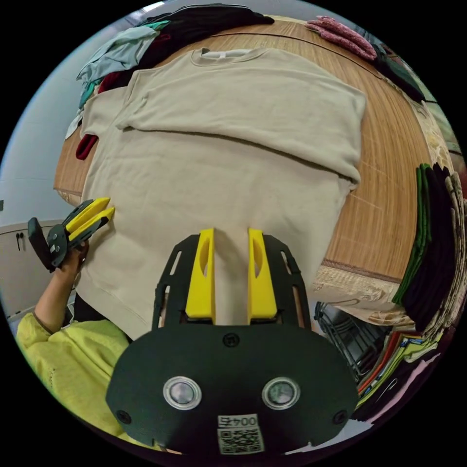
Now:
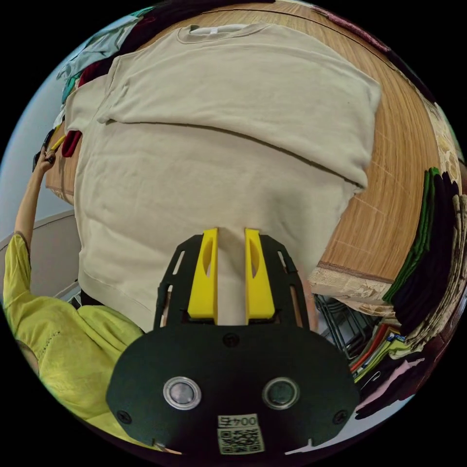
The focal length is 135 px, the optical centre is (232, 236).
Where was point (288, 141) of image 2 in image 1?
[286, 145]
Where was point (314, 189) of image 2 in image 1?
[312, 186]
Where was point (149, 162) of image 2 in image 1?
[162, 165]
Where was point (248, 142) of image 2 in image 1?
[251, 148]
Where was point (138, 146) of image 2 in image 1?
[152, 150]
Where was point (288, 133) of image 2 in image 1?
[285, 139]
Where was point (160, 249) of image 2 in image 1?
[161, 251]
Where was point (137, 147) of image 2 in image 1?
[151, 151]
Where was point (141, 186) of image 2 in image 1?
[151, 186]
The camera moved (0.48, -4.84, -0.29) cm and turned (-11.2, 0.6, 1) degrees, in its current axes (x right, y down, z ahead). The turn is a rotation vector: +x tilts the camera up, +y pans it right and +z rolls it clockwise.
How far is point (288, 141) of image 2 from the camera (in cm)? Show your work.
Same point in image 1: (286, 145)
Lens distortion: too large to triangulate
Estimated depth: about 15.2 cm
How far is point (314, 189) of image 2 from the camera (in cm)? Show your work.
Same point in image 1: (312, 186)
Lens distortion: too large to triangulate
Estimated depth: about 17.0 cm
